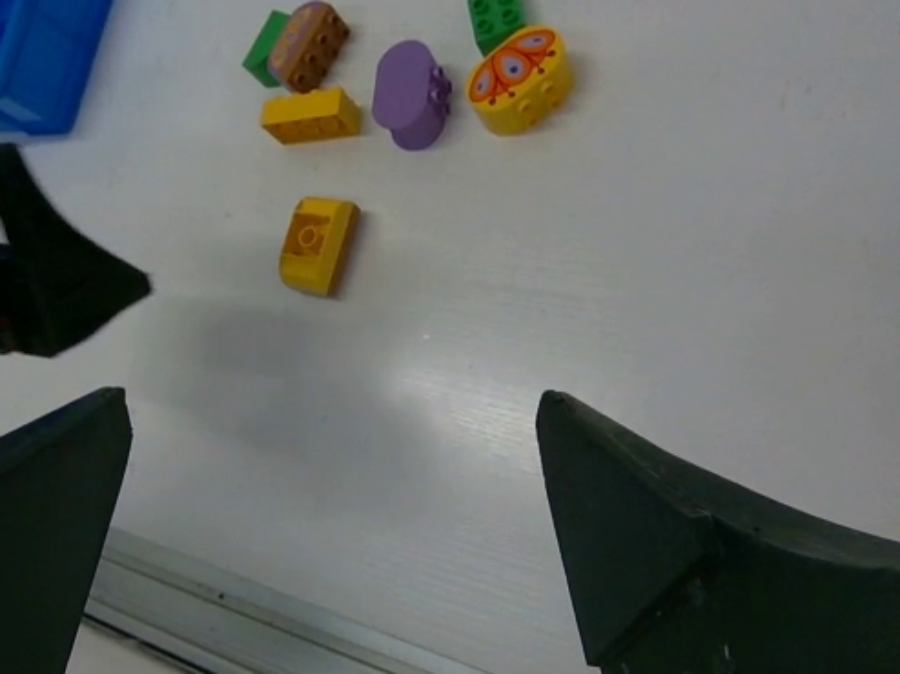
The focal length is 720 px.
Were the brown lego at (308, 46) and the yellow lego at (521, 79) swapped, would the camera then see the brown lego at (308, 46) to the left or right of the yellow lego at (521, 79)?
Right

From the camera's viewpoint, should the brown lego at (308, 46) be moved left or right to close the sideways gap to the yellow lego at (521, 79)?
Right

